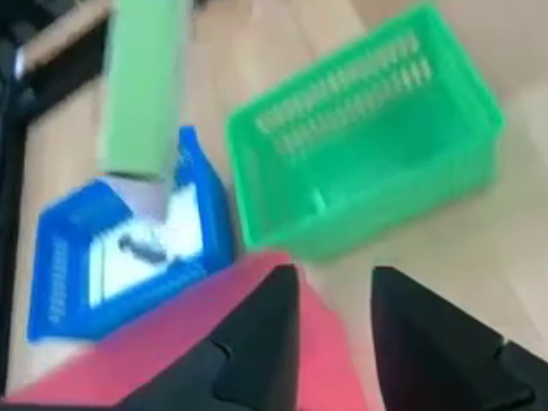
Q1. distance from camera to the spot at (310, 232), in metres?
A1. 0.320 m

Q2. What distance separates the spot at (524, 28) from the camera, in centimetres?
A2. 37.0 cm

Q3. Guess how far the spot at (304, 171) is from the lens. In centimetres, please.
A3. 40.3 cm

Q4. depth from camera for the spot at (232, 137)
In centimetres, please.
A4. 37.5 cm

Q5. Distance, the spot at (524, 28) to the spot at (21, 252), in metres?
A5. 0.465 m

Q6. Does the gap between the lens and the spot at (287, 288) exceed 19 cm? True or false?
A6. False

